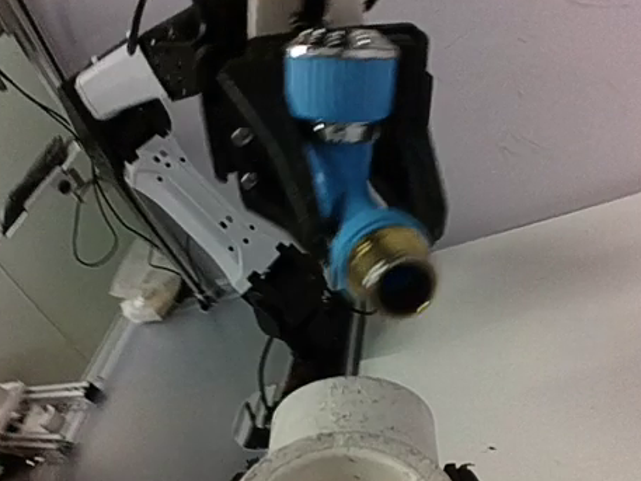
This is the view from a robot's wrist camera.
camera depth of the spot at 98,355: 34 in.
3D distance between the spot at 157,16 and the spot at 514,100: 19 in.
the spot at 314,404 range from camera: 4 in.
estimated 3D distance, the spot at 98,355 to the spot at 314,404: 36 in.
range to the spot at 560,220: 24 in.
the spot at 382,142 or the spot at 157,16 in front: The spot at 382,142.
